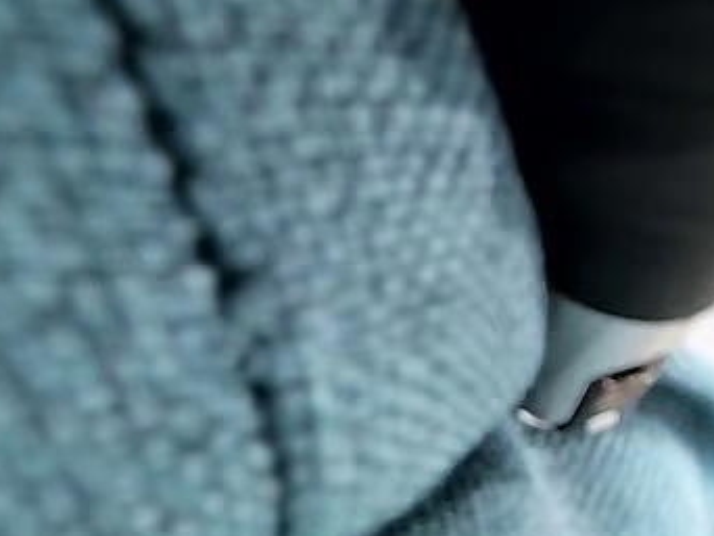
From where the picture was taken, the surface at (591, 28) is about 55 millimeters away.
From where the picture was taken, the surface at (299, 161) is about 51 millimeters away.
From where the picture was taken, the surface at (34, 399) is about 44 millimeters away.
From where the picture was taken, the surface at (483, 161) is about 62 millimeters away.
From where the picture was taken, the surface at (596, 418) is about 90 millimeters away.
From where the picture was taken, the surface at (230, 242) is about 49 millimeters away.
